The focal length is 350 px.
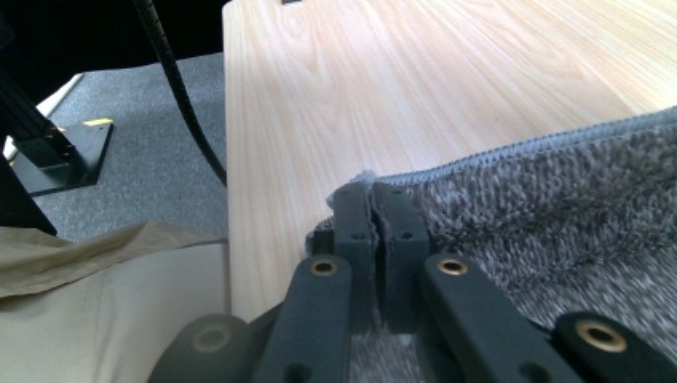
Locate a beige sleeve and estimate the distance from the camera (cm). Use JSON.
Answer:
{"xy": [96, 304], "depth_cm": 21.2}

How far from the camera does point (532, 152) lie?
14.3cm

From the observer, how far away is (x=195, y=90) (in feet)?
4.478

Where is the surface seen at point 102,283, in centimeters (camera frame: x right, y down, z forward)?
(-15.4, 6.0, 22.5)

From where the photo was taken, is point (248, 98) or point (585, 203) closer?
point (585, 203)

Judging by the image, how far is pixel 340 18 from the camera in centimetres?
33.0

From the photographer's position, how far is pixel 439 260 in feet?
0.241

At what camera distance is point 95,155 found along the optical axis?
1153mm

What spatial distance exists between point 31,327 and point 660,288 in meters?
0.315

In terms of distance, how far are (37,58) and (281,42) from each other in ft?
4.054

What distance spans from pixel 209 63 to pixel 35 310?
4.800 ft

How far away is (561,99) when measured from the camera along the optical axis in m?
0.236

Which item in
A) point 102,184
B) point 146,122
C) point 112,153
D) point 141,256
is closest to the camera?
point 141,256

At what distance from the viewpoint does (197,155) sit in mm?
1142

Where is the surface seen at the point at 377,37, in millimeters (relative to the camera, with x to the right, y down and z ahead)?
(35, -135, 303)

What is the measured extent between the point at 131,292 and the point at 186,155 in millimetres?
1014

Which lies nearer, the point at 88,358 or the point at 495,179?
the point at 495,179

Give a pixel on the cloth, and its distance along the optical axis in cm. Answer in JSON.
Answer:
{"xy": [551, 208], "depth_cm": 14.2}

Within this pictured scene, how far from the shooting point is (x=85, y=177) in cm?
109.0

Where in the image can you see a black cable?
(179, 96)
